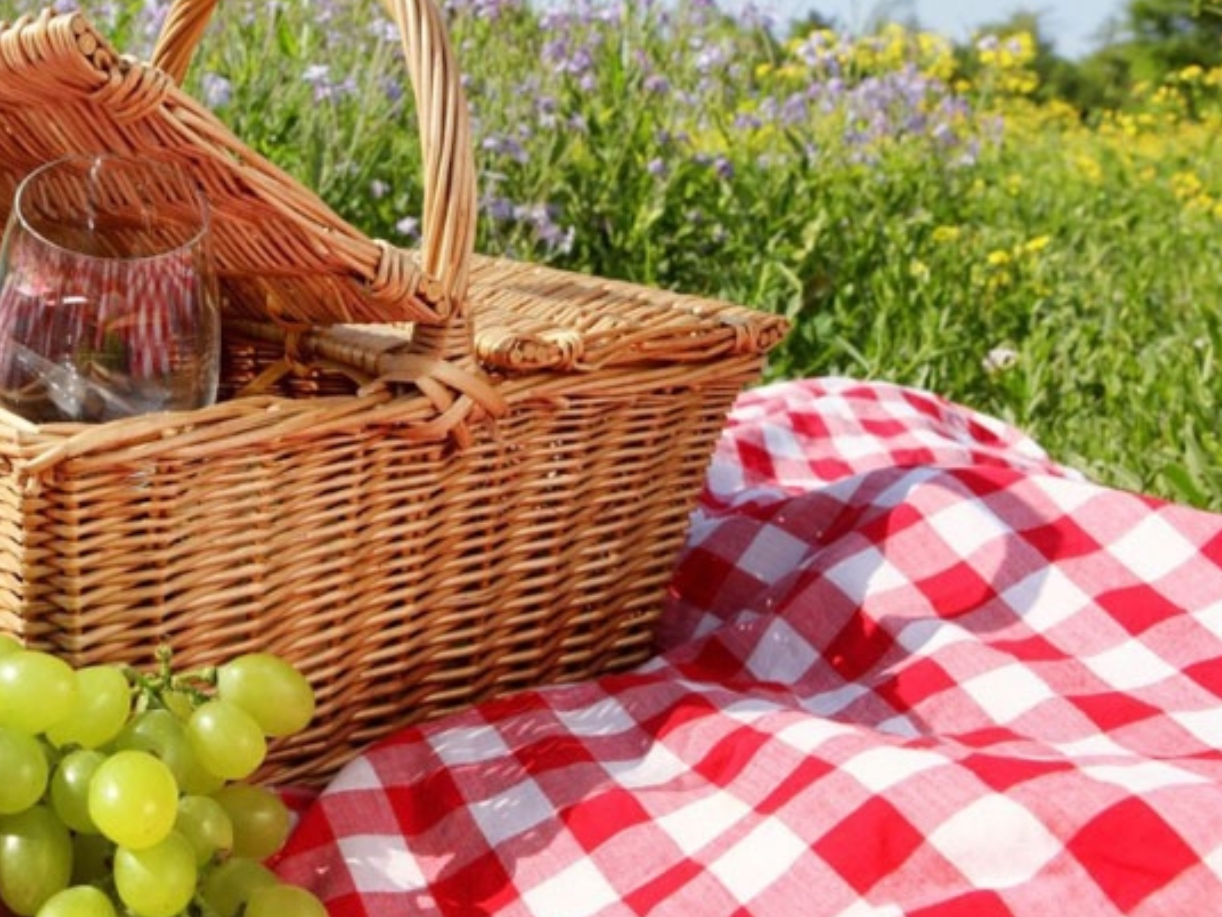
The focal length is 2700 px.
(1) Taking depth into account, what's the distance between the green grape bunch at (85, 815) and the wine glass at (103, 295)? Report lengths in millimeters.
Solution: 184 mm
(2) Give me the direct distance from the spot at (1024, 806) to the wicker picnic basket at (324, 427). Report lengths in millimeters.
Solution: 279 mm
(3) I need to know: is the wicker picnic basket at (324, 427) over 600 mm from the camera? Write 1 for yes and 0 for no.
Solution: 1
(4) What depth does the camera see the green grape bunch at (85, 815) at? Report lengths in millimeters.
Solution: 885 mm
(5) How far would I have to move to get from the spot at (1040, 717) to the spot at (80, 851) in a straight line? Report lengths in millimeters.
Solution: 385 mm
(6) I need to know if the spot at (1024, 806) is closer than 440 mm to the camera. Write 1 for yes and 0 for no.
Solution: 0
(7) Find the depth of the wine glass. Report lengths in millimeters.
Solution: 949 mm
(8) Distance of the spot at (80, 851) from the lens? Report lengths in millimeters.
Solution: 900 mm
